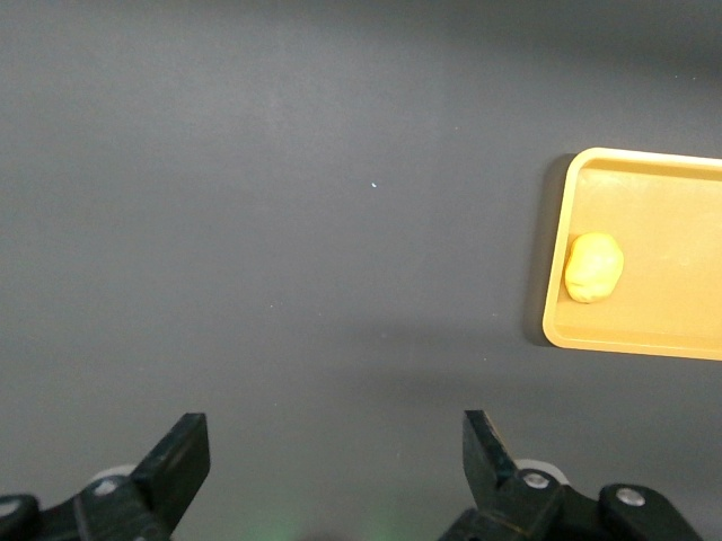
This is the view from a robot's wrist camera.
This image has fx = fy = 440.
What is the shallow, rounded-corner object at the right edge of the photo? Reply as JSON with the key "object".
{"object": "tray"}
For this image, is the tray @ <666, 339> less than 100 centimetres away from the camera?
Yep.
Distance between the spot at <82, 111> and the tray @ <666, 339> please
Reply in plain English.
The spot at <82, 111> and the tray @ <666, 339> sit about 83.4 centimetres from each other.
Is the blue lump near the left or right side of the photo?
The lump is yellow, and it's on the right.
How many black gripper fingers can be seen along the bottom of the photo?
Two gripper fingers.
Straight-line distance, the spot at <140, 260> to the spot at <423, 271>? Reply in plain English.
Measured in 3D, the distance from the spot at <140, 260> to the spot at <423, 271> is 38.4 centimetres.
